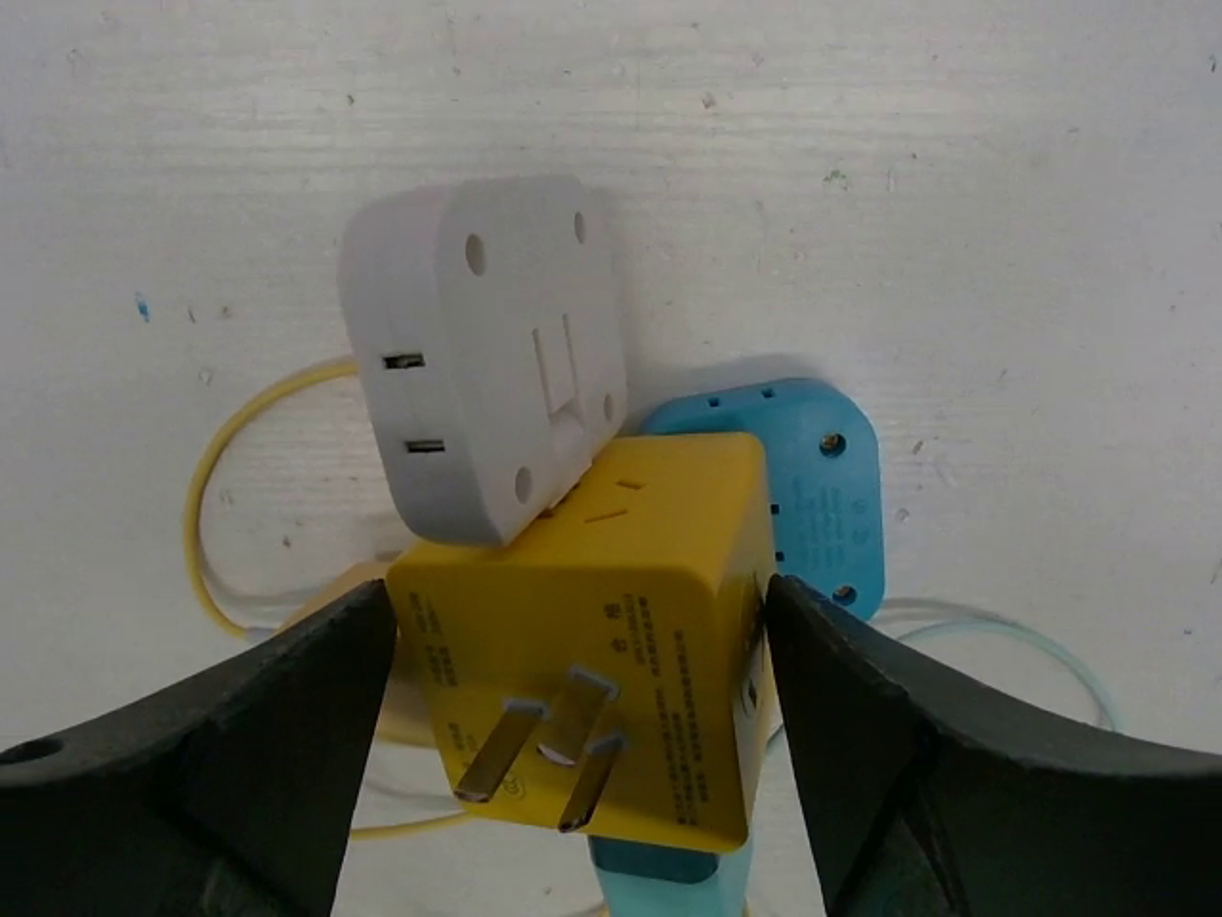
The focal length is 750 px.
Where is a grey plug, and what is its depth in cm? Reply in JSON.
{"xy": [487, 356], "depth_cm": 10.9}
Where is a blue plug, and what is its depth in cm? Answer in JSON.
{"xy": [812, 478], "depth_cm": 17.0}
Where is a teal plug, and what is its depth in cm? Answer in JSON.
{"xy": [671, 881], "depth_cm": 14.0}
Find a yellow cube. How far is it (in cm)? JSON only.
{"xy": [611, 610], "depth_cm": 11.5}
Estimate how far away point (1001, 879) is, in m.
0.063
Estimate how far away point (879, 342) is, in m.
0.179
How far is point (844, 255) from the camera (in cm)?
17.1
